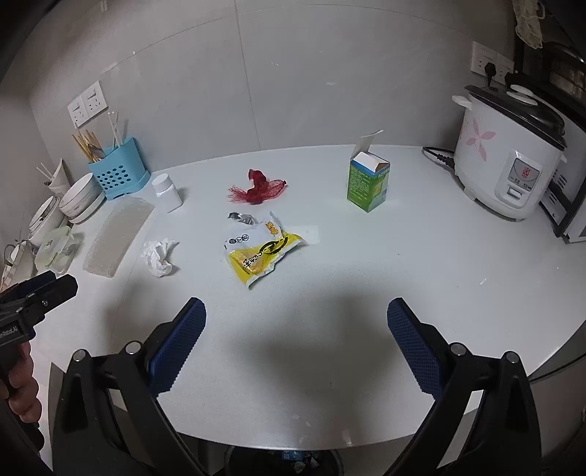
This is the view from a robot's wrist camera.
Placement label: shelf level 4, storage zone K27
Say which is nearer to the lens: pixel (200, 318) or the point @ (159, 255). pixel (200, 318)
Compute the depth of the wrapper @ (259, 250) in camera coordinates. Answer in m. 0.299 m
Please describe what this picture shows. The picture shows a robotic gripper facing a white countertop that holds several scattered items, with kitchenware along its left side and an electric cooker on the right.
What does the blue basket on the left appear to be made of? Plastic
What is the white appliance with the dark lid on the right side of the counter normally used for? It is normally used for cooking food such as rice.
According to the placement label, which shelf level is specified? Shelf level 4
Depth order question: does the carton @ (367, 186) come after pixel (295, 328) going away from the camera? Yes or no? yes
